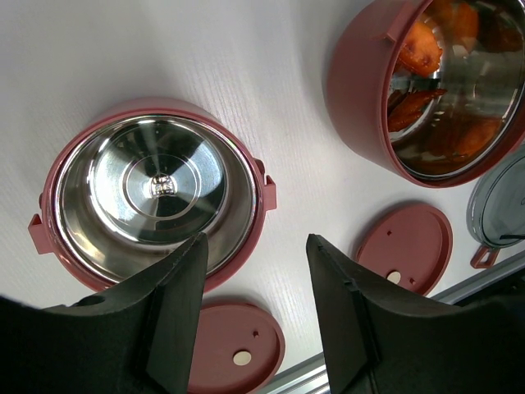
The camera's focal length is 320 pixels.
fingertip distance (the food near <407, 112>) = 221 millimeters
